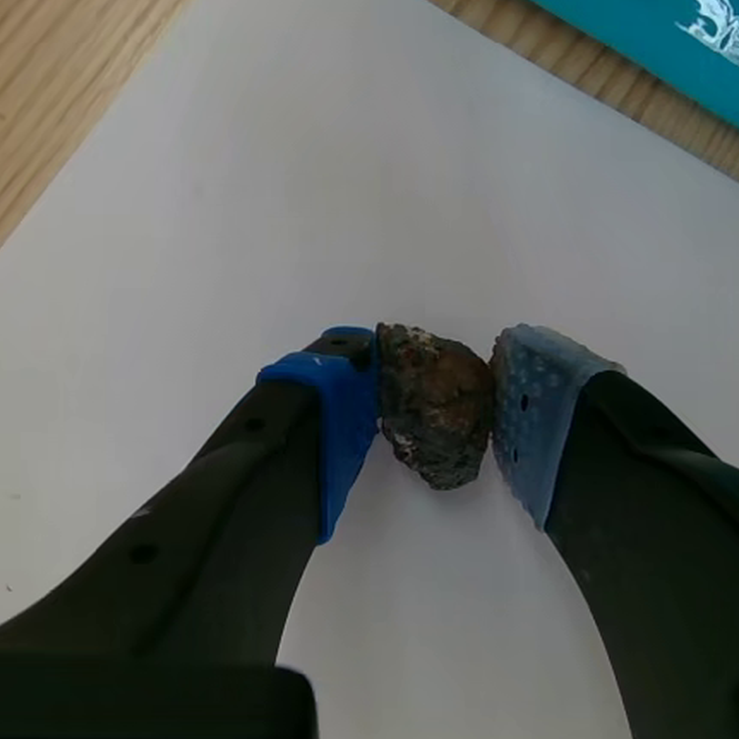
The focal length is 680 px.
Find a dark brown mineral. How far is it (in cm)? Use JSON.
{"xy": [436, 395], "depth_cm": 12.4}
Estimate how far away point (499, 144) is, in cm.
13.1
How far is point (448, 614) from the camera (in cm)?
11.7
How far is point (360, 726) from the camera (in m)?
0.11
